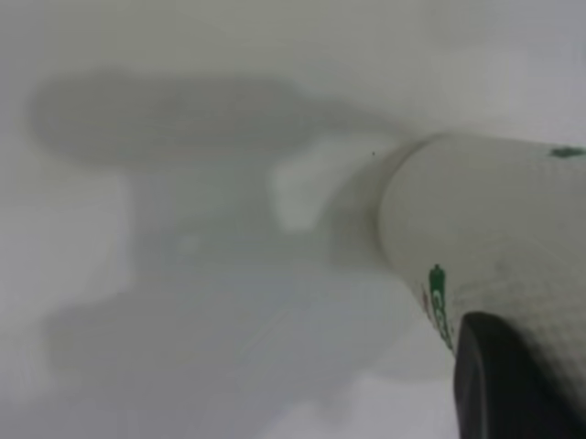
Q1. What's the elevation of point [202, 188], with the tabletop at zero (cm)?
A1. Roughly 0.0cm

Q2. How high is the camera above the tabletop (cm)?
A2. Roughly 21.2cm

